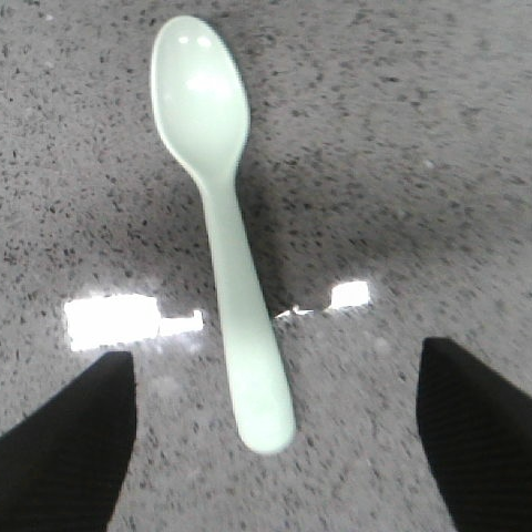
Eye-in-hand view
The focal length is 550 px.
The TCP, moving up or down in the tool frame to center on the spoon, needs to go two inches up.
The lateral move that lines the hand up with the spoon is one inch to the left.
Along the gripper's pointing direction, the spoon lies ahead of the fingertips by four inches.
